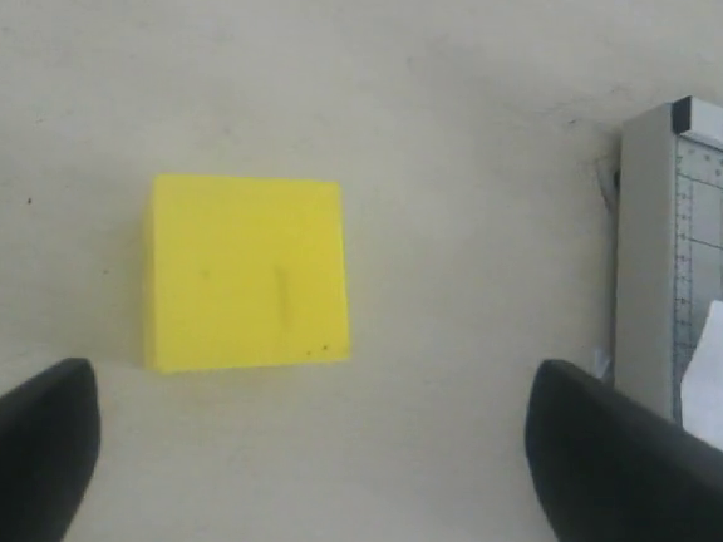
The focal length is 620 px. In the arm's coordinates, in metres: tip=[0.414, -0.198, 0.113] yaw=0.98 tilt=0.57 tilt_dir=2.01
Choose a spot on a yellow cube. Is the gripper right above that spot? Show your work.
Yellow cube: at (245, 272)
Spot straight below the gripper: (231, 391)
Error right in the picture ≈ -0.006 m, after correcting for the viewing angle (in raw pixels, the point is right of the landing spot)
Error up in the picture ≈ 0.039 m
Picture right, in the arm's axes = (cos(yaw), sin(yaw)) = (cos(0.98), sin(0.98)) = (0.557, 0.830)
Picture up, in the arm's axes = (-sin(yaw), cos(yaw)) = (-0.830, 0.557)
Move = error right × picture right + error up × picture up = -0.006 × (0.557, 0.830) + 0.039 × (-0.830, 0.557) = (-0.036, 0.017) m
Goal = tip + move = (0.414, -0.198) + (-0.036, 0.017) = (0.378, -0.181) m
Length of the move = √((-0.036)² + 0.017²) = 0.040 m
Lined up (within 0.02 m)? 0.040 ≥ 0.02, so no
